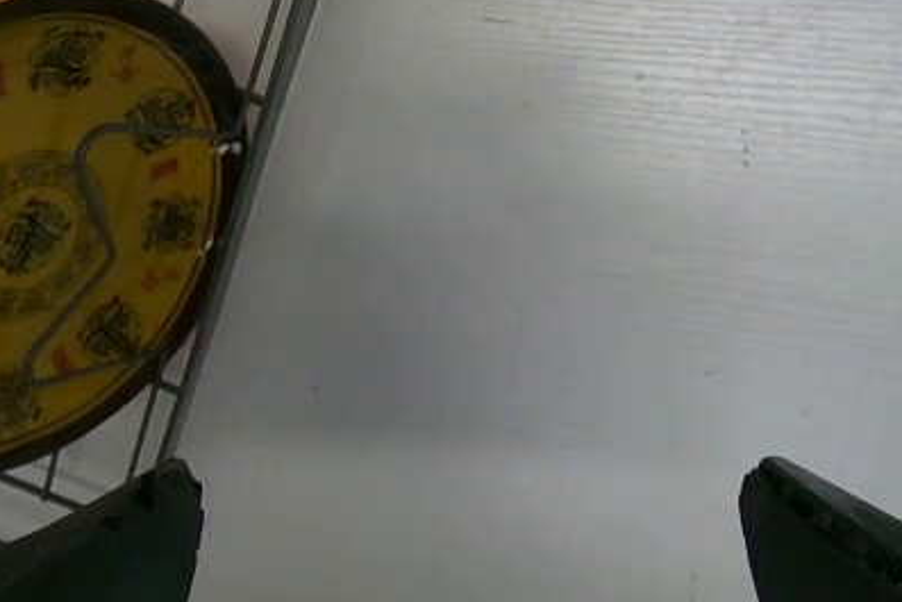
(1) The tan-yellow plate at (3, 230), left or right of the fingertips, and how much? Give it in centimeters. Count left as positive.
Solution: +13.0
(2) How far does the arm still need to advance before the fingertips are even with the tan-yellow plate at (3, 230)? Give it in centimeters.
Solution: 10.7
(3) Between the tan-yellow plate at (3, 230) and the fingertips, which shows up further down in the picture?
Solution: the fingertips
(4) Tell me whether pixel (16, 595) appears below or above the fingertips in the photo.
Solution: below
